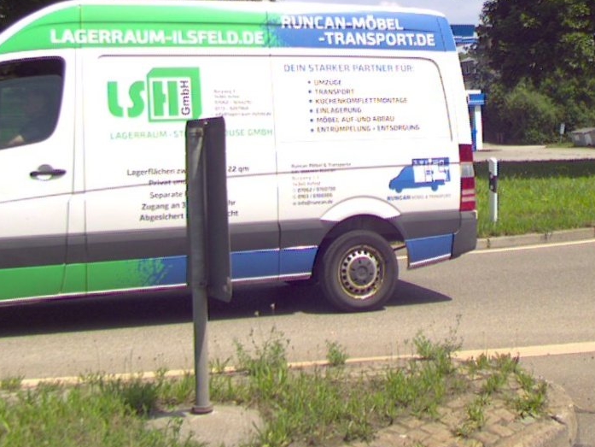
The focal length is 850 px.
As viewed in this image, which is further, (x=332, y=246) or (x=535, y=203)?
(x=535, y=203)

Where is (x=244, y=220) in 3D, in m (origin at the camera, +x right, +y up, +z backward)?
(-0.42, 0.04, -6.99)

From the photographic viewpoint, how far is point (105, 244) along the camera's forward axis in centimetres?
660

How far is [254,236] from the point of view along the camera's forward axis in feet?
22.9

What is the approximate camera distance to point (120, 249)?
668cm

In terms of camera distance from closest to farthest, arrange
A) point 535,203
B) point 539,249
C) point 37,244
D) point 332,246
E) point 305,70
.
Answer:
point 37,244 → point 305,70 → point 332,246 → point 539,249 → point 535,203

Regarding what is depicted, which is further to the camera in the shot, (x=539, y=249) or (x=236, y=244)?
(x=539, y=249)

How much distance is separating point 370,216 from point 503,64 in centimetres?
1913

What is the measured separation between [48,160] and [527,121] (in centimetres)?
6819

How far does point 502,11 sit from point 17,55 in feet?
73.0

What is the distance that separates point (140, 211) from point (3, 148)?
3.62 ft

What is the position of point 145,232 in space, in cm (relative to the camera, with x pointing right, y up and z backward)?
(-117, -6, -675)

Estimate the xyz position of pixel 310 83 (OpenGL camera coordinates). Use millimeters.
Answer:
(109, 1149, -7150)

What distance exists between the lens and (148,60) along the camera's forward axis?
6.80 meters

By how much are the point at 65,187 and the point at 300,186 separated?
73.4 inches

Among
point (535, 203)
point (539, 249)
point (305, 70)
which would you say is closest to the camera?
point (305, 70)

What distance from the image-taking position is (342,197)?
7232mm

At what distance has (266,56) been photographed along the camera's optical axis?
708 centimetres

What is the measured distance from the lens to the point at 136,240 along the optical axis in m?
6.69

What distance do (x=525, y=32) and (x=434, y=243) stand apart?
17.9 metres

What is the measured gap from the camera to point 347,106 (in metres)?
7.23

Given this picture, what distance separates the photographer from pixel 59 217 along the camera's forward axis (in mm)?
6589

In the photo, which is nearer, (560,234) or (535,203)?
(560,234)
